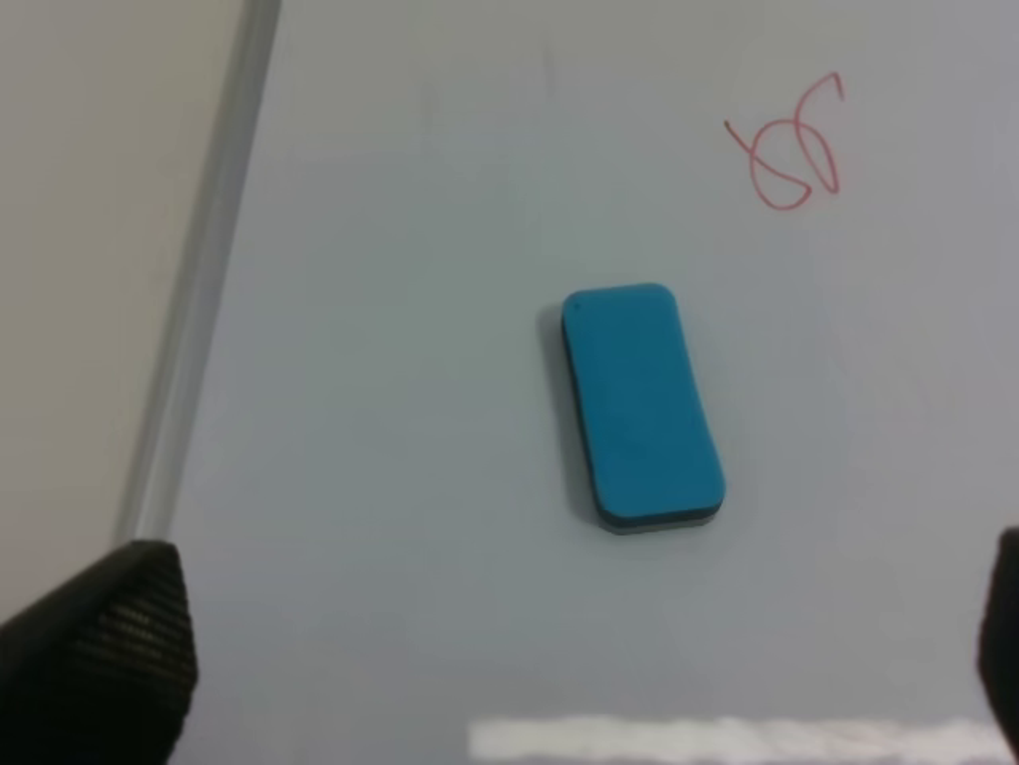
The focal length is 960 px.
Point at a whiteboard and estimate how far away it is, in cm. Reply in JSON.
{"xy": [405, 577], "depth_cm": 36.2}
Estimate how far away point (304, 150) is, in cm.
47.1
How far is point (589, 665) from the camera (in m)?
0.34
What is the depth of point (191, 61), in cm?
52.3
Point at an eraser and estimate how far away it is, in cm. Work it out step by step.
Location: (653, 458)
Endpoints: (619, 287), (666, 526)
Size in pixels = sqrt((666 - 619)**2 + (526 - 287)**2) = 244 px
Real size ~ 10.3 cm
Depth = focal length * real size / size in pixels = 960 * 10.3 / 244 = 40.5 cm
